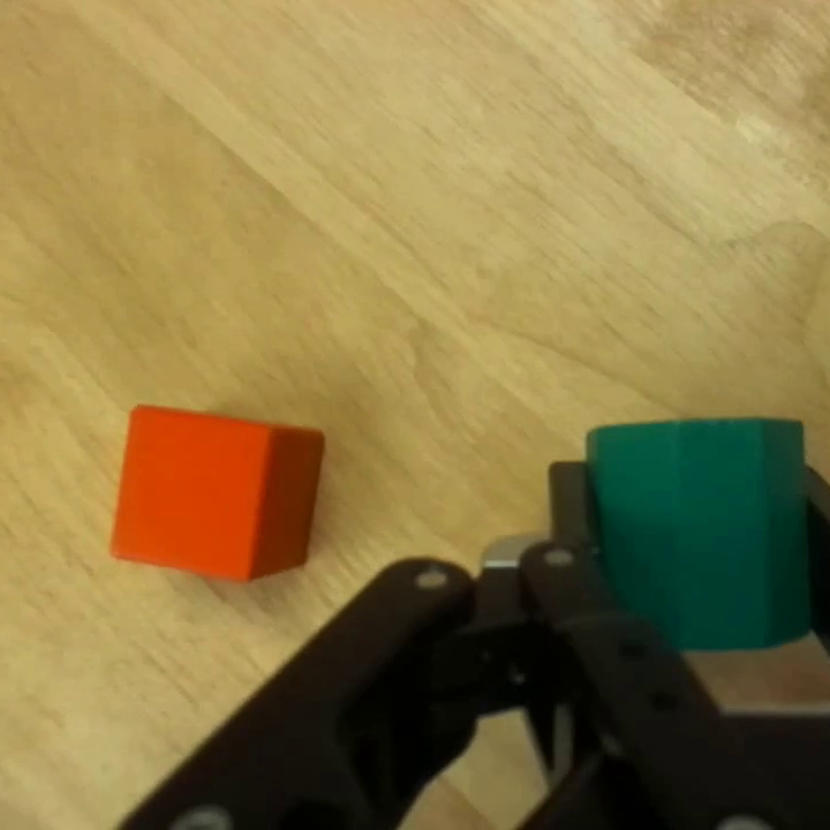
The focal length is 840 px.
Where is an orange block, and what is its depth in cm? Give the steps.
Location: (191, 490)
Edges: (120, 482), (314, 511)
Size in pixels = sqrt((314 - 120)**2 + (511 - 482)**2) = 196 px
Actual size ~ 4.1 cm
Distance = focal length * actual size / size in pixels = 840 * 4.1 / 196 = 17.6 cm
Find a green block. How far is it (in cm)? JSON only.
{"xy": [698, 523], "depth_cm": 13.9}
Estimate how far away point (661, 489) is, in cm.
14.0
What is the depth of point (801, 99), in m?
0.188
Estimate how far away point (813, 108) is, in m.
0.188
